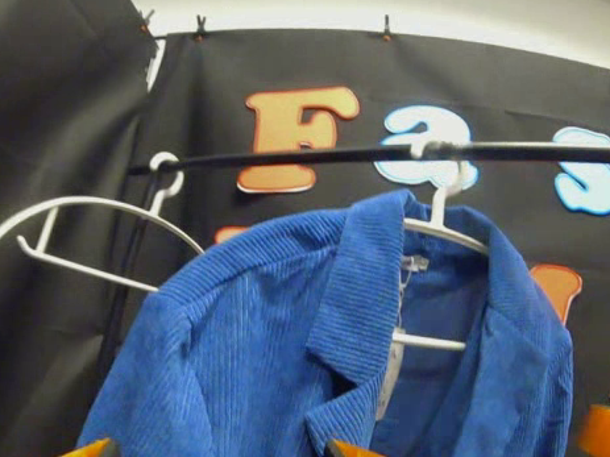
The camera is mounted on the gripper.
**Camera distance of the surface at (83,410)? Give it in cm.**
84.1 cm

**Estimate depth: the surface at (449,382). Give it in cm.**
31.6 cm

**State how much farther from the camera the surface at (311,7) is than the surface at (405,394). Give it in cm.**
140.4 cm

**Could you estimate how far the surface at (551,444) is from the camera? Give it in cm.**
31.3 cm

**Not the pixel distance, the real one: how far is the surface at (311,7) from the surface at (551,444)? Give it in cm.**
200.6 cm

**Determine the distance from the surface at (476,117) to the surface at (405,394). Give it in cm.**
77.8 cm

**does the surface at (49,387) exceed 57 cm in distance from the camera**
yes

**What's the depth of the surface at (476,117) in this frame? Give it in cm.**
88.6 cm

